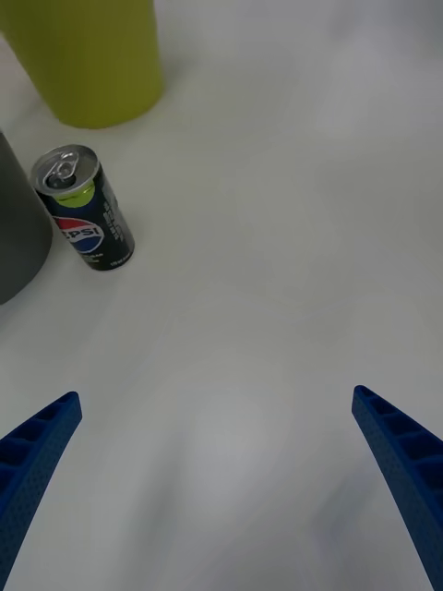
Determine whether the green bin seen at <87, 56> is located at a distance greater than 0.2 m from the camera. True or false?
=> True
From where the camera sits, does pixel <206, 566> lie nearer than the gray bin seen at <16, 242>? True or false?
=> True
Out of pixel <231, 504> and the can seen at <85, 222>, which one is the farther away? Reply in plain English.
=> Depth comparison of pixel <231, 504> and the can seen at <85, 222>: the farther is the can seen at <85, 222>.
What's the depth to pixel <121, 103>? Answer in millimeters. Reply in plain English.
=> The depth of pixel <121, 103> is 432 mm.
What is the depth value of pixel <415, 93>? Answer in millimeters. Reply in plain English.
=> In this image, the depth of pixel <415, 93> is roughly 429 mm.
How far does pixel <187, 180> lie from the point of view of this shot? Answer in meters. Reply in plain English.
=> The distance between the lens and pixel <187, 180> is 0.394 m.
